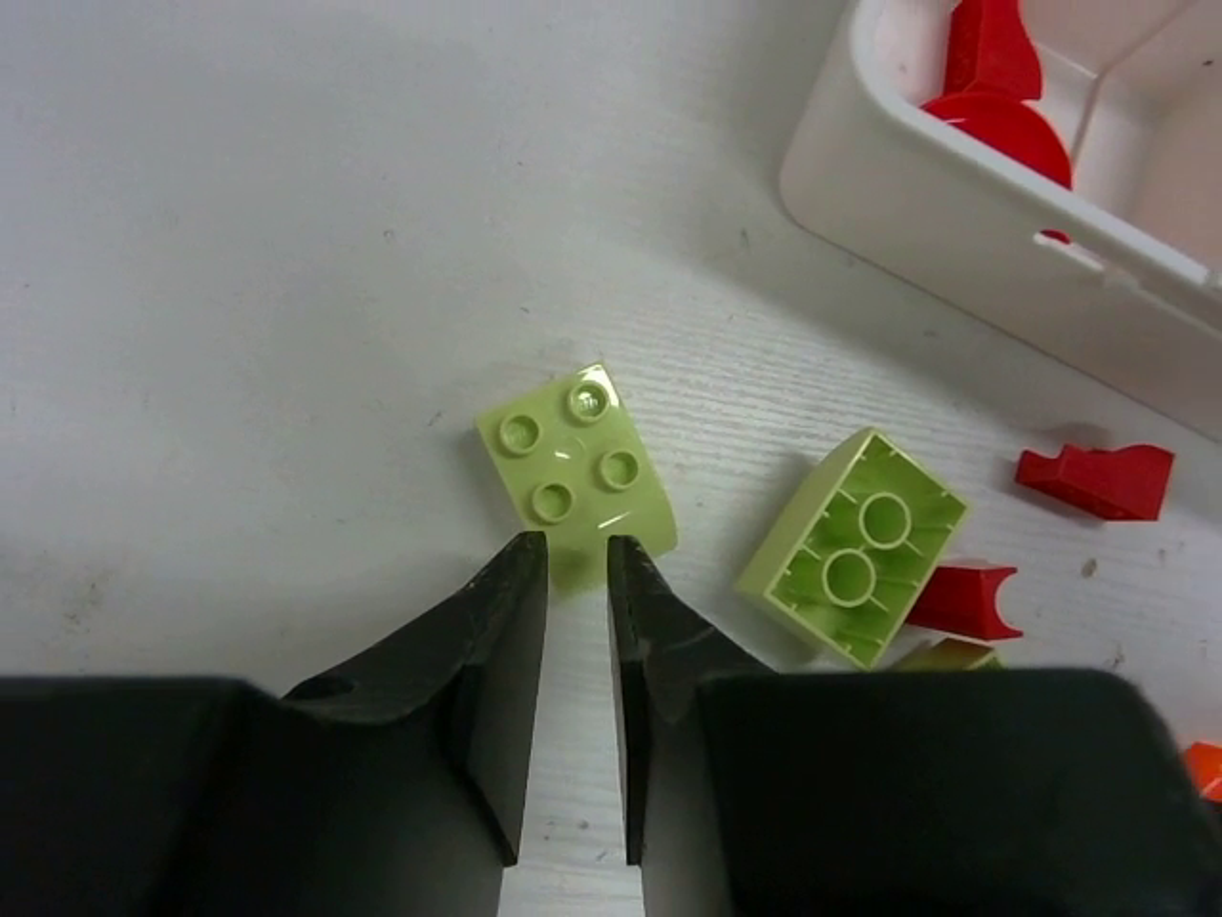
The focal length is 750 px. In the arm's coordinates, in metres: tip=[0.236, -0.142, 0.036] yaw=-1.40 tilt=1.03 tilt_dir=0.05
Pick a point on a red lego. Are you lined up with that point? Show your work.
Red lego: at (1117, 486)
Going straight down, the gripper lands at: (572, 552)
Offset right in the image ≈ 0.141 m
Offset up in the image ≈ 0.016 m
Image right, in the arm's axes = (cos(yaw), sin(yaw)) = (cos(-1.40), sin(-1.40)) = (0.170, -0.985)
Image up, in the arm's axes = (-sin(yaw), cos(yaw)) = (0.985, 0.170)
Move = offset right × image right + offset up × image up = 0.141 × (0.170, -0.985) + 0.016 × (0.985, 0.170) = (0.040, -0.136) m
Target = tip + move = (0.236, -0.142) + (0.040, -0.136) = (0.276, -0.278) m
Distance to move = √(0.040² + (-0.136)²) = 0.142 m
Lined up (within 0.02 m)? 0.142 ≥ 0.02, so no
